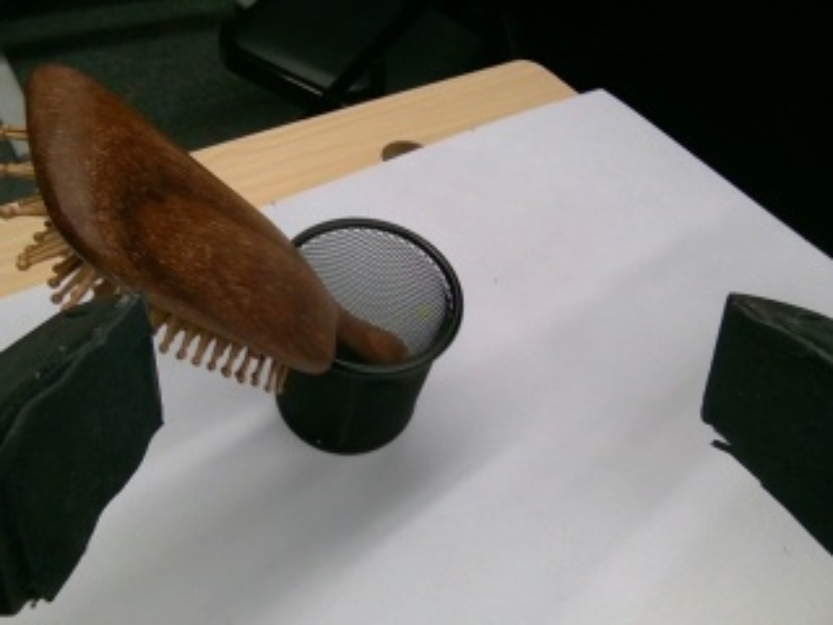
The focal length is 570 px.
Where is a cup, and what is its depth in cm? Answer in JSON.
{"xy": [386, 274], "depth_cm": 30.5}
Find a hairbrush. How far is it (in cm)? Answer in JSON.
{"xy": [152, 233], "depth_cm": 14.2}
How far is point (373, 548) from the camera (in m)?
0.288
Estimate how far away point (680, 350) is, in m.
0.403
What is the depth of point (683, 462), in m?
0.350
